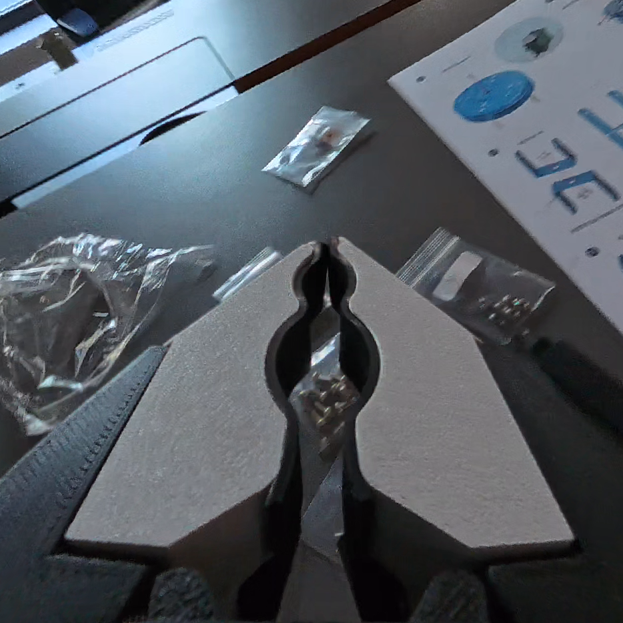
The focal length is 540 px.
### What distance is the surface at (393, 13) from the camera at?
42 cm

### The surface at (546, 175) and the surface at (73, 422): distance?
26 cm

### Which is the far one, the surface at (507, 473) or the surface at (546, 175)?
the surface at (546, 175)

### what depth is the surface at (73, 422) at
8 cm

